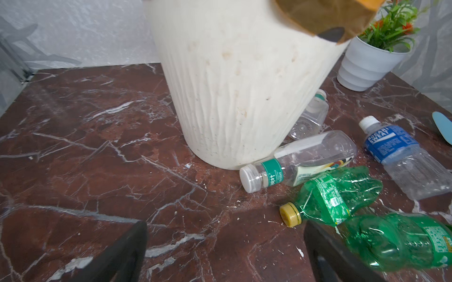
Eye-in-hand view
> Moving the white cap at pixel [250, 175] toward the green bottle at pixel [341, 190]: is that a move to the left or to the right in this view?
right
> So if the green bottle at pixel [341, 190] were to go to where the yellow cap at pixel [289, 213] is, what's that move in the camera's left/right, up/down and forward/back? Roughly is fine.
left 0.09 m; down 0.03 m; back 0.01 m
